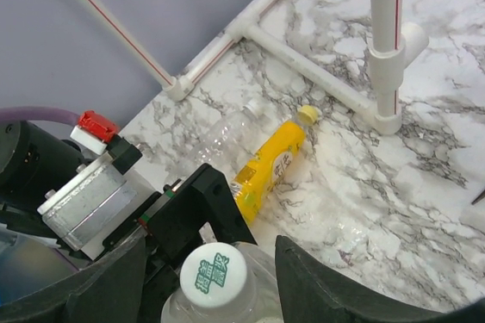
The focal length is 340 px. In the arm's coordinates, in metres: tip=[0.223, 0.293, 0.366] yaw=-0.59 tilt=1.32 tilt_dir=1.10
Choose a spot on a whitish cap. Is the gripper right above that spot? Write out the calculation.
Whitish cap: pixel (214, 276)
Where the gripper would land: (209, 243)
Offset right in the picture ~ 0.005 m
Offset up in the picture ~ -0.016 m
Picture right, in the arm's axes = (cos(yaw), sin(yaw)) = (cos(-0.59), sin(-0.59)) = (0.831, -0.556)
Picture up, in the arm's axes = (-sin(yaw), cos(yaw)) = (0.556, 0.831)
Move = offset right * picture right + offset up * picture up = 0.005 * (0.831, -0.556) + (-0.016) * (0.556, 0.831) = (-0.005, -0.016) m
Target = tip + move = (0.223, 0.293) + (-0.005, -0.016) = (0.218, 0.277) m
Length of the move = sqrt((-0.005)**2 + (-0.016)**2) = 0.017 m
Lined up (within 0.02 m)? 0.017 < 0.02, so yes
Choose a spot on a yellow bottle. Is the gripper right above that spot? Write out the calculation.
Yellow bottle: pixel (271, 167)
Where the gripper would land: (209, 243)
Offset right in the picture ~ -0.050 m (measured in the arm's xy plane; from this camera angle, the point appears right of the landing spot)
Offset up in the picture ~ 0.195 m
Picture right, in the arm's axes = (cos(yaw), sin(yaw)) = (cos(-0.59), sin(-0.59)) = (0.831, -0.556)
Picture up, in the arm's axes = (-sin(yaw), cos(yaw)) = (0.556, 0.831)
Move = offset right * picture right + offset up * picture up = -0.050 * (0.831, -0.556) + 0.195 * (0.556, 0.831) = (0.067, 0.190) m
Target = tip + move = (0.223, 0.293) + (0.067, 0.190) = (0.290, 0.483) m
Length of the move = sqrt(0.067**2 + 0.190**2) = 0.201 m
Lined up (within 0.02 m)? 0.201 >= 0.02, so no
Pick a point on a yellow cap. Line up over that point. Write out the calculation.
Yellow cap: pixel (309, 114)
Where the gripper would land: (209, 243)
Offset right in the picture ~ 0.009 m
Offset up in the picture ~ 0.288 m
Picture right, in the arm's axes = (cos(yaw), sin(yaw)) = (cos(-0.59), sin(-0.59)) = (0.831, -0.556)
Picture up, in the arm's axes = (-sin(yaw), cos(yaw)) = (0.556, 0.831)
Move = offset right * picture right + offset up * picture up = 0.009 * (0.831, -0.556) + 0.288 * (0.556, 0.831) = (0.168, 0.234) m
Target = tip + move = (0.223, 0.293) + (0.168, 0.234) = (0.391, 0.527) m
Length of the move = sqrt(0.168**2 + 0.234**2) = 0.288 m
Lined up before the move (within 0.02 m)? 0.288 >= 0.02, so no
